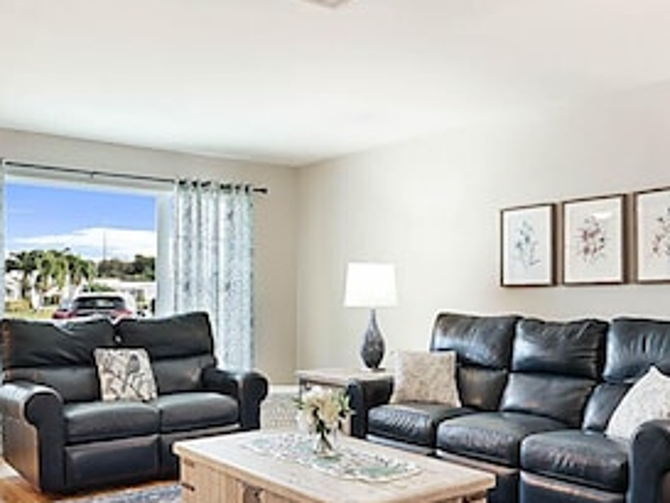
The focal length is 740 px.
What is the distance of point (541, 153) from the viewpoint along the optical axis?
4.75 metres

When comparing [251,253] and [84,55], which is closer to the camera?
[84,55]

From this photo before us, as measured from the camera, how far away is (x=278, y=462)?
9.85ft

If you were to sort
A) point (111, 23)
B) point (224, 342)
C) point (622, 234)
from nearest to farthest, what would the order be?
point (111, 23) → point (622, 234) → point (224, 342)

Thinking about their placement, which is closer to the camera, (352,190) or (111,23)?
(111,23)

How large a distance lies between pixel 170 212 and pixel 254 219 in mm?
745

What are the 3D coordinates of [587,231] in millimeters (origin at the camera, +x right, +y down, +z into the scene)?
(1545, -112, 4429)

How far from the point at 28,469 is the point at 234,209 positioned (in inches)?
111

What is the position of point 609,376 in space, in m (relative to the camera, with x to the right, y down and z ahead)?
(1.49, 0.68, 3.87)

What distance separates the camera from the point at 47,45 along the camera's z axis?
12.1 feet

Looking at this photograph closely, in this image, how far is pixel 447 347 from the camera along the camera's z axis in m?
4.76

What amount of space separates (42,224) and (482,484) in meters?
4.18

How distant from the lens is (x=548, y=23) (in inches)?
130

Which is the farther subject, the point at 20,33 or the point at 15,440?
the point at 15,440

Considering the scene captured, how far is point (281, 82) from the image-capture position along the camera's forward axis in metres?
4.25

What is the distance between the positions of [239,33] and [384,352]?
2682mm

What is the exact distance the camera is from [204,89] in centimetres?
440

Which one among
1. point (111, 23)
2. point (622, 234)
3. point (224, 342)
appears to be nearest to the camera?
point (111, 23)

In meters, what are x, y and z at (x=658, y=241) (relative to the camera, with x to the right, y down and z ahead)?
(1.82, -0.05, 4.05)

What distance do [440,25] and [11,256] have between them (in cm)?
370

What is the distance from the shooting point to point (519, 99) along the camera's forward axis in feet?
14.9

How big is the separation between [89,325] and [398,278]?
2.30 m

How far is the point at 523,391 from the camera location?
165 inches
